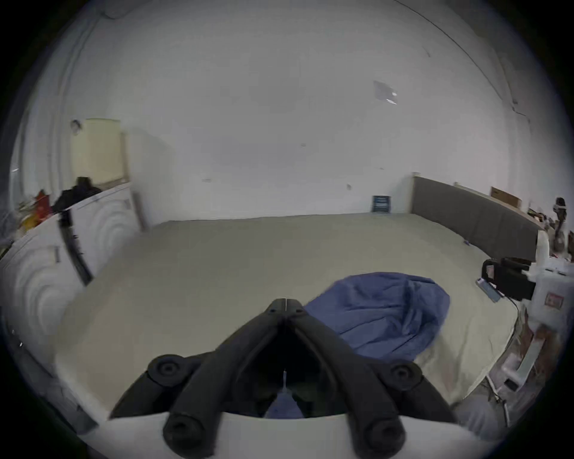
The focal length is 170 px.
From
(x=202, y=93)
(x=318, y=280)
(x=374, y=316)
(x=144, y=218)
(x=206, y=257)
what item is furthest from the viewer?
(x=144, y=218)

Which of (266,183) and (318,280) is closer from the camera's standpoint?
(318,280)

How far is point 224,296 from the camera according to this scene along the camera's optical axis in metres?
0.446

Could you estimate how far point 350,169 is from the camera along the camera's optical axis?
1112 millimetres

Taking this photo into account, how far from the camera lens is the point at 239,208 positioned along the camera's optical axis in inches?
44.51

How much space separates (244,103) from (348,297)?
3.832 ft

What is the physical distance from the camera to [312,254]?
0.657 m

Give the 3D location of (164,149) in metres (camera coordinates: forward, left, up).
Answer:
(0.897, 0.858, 0.564)

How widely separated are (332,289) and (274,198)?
805mm

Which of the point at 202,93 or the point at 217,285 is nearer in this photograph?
the point at 217,285

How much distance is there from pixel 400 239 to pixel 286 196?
753mm

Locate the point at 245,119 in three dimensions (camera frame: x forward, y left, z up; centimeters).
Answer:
(90.8, 26.4, 70.7)

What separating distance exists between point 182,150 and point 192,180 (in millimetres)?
230

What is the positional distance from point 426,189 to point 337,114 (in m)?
0.856

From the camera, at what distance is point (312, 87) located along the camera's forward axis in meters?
0.859

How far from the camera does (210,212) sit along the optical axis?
111.8 cm

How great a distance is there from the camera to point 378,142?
41.22 inches

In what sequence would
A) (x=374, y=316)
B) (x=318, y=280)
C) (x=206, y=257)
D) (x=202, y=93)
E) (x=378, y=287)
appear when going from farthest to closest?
(x=202, y=93) → (x=206, y=257) → (x=318, y=280) → (x=378, y=287) → (x=374, y=316)

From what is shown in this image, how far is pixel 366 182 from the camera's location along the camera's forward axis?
115.9 cm

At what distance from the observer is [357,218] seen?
42.24 inches

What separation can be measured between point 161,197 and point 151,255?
615 millimetres

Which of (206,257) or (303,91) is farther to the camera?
(303,91)

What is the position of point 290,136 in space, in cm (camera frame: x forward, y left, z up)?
(98.7, -1.9, 60.3)
